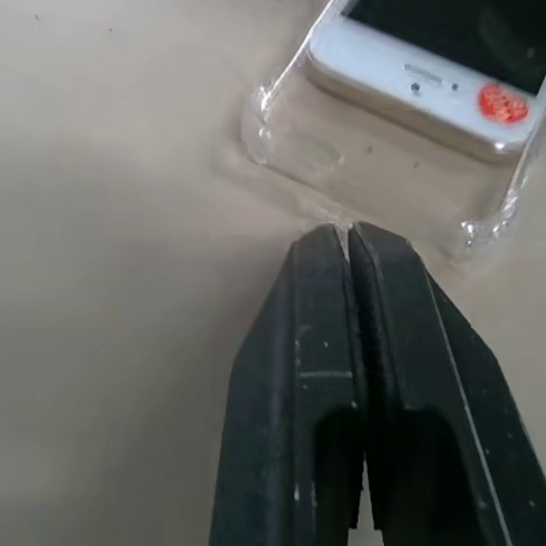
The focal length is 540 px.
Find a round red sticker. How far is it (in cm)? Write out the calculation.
Location: (504, 106)
Opposite edges: (481, 94), (523, 119)
Apparent size = √((523 − 481)² + (119 − 94)²) = 49 px
Physical size ≈ 1.0 cm
Distance = focal length × physical size ÷ apparent size = 540 × 1.0 ÷ 49 = 11.0 cm
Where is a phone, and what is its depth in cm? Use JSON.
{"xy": [452, 31], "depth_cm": 12.4}
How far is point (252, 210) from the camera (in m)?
0.110
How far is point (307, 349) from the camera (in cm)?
6.1
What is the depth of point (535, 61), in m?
0.121
